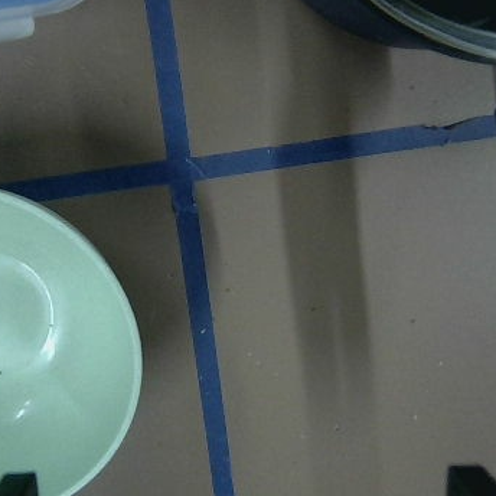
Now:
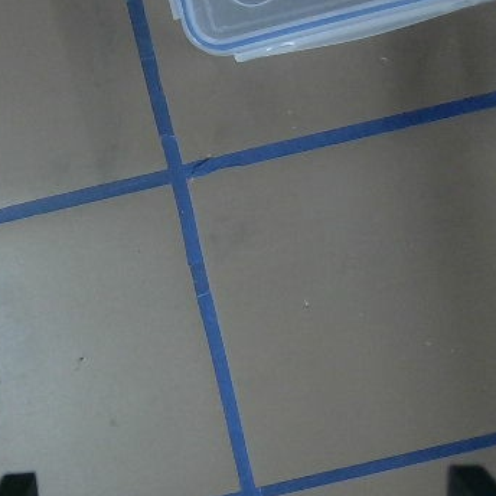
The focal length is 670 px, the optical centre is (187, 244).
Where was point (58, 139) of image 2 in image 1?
out of view
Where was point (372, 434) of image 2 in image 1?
out of view
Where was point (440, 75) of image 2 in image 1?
[42, 133]
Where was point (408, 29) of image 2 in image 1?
out of view
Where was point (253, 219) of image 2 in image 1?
out of view
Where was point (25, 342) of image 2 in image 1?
out of view
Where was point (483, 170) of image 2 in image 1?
hidden
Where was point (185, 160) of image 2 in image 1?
out of view
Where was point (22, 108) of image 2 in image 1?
out of view
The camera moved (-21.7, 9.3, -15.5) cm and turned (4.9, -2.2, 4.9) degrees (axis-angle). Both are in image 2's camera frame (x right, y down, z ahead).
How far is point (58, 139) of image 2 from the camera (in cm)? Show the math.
Same point in image 1: out of view, so can't triangulate
Depth ≈ 44.0 cm
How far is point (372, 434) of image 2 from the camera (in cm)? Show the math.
Same point in image 1: out of view, so can't triangulate
Depth ≈ 48.3 cm
